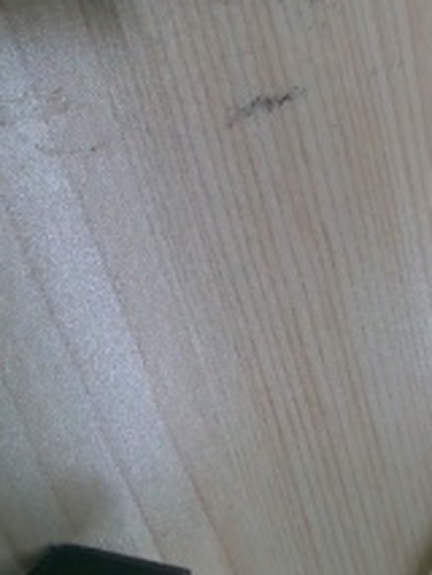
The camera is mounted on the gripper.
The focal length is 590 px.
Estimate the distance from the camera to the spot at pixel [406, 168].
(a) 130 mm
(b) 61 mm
(a)
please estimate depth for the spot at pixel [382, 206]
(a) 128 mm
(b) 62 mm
(a)
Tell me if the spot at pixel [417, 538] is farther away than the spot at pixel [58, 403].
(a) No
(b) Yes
(b)
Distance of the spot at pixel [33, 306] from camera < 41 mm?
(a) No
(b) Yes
(a)
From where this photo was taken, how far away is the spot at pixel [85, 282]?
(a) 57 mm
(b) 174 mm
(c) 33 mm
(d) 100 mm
(d)
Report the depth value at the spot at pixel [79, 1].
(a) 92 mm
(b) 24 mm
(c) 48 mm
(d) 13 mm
(a)
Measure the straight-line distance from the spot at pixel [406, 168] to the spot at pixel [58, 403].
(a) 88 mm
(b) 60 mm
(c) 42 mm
(a)
